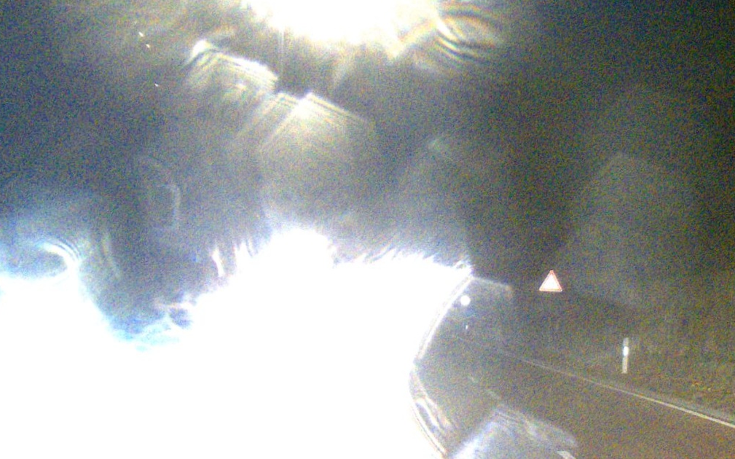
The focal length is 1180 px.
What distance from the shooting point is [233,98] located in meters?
25.3

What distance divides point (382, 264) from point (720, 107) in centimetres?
1579

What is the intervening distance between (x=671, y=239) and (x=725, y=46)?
1144 cm

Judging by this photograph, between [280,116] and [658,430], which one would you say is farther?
[280,116]

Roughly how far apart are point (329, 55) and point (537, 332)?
20507 millimetres

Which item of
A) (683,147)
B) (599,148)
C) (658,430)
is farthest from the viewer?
(599,148)

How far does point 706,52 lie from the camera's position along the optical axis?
36363mm

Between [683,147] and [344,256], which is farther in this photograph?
[683,147]

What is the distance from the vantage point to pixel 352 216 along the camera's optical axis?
2567 cm

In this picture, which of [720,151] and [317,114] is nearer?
[317,114]

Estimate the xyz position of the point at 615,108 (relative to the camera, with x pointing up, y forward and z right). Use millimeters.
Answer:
(5235, 53069, 11290)

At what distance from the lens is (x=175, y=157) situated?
17917 mm

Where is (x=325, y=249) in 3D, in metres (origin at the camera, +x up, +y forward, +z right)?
(-0.42, 25.45, -0.89)

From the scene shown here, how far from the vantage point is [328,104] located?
25.5m

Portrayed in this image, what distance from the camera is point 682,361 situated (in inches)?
1011

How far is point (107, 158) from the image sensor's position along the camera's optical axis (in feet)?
57.2

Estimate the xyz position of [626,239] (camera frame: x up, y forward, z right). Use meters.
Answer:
(-0.33, 42.98, 9.58)

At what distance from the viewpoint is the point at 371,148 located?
84.2 ft

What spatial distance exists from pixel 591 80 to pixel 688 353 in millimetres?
39386

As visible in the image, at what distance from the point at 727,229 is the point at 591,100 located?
83.8 feet

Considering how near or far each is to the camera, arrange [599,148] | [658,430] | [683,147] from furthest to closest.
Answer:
[599,148] → [683,147] → [658,430]

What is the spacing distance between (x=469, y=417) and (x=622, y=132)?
35757 mm

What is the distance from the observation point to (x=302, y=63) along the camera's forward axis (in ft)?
83.0
